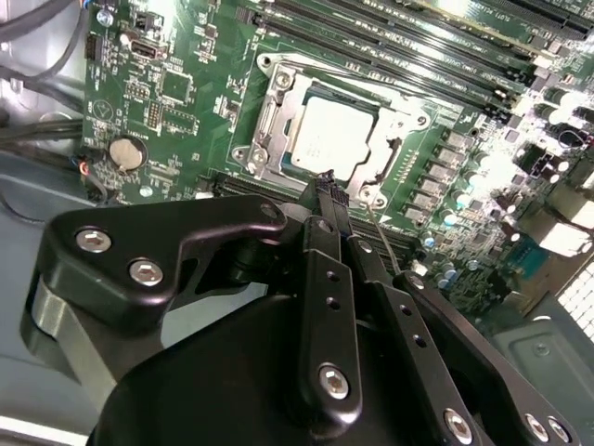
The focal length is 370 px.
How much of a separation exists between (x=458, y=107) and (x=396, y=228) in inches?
3.29

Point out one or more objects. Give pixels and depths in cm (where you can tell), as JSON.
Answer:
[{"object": "cover", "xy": [408, 122], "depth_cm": 21.0}, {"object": "cpu", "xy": [329, 139], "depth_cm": 21.1}, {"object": "green board", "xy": [167, 84], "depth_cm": 20.9}, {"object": "thin wire lever", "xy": [384, 240]}]

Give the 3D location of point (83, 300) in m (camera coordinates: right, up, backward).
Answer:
(-0.040, -0.015, -0.068)

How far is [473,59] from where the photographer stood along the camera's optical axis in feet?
0.629

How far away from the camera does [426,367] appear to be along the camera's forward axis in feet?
0.258

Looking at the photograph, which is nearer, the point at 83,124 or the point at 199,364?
the point at 199,364

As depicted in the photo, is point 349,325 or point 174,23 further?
point 174,23

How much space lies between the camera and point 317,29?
0.189 metres

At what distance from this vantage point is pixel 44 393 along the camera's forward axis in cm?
14.2

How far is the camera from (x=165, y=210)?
0.299ft

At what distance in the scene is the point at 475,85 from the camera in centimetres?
19.8

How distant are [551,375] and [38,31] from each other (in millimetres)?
344

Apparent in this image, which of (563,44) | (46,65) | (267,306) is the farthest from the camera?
(46,65)

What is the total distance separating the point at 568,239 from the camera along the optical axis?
21.1cm

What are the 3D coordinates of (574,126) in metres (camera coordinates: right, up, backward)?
(0.154, 0.052, -0.201)

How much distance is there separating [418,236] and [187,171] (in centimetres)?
15.8

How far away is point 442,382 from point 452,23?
179 millimetres

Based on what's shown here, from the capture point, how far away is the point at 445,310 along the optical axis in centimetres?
11.3
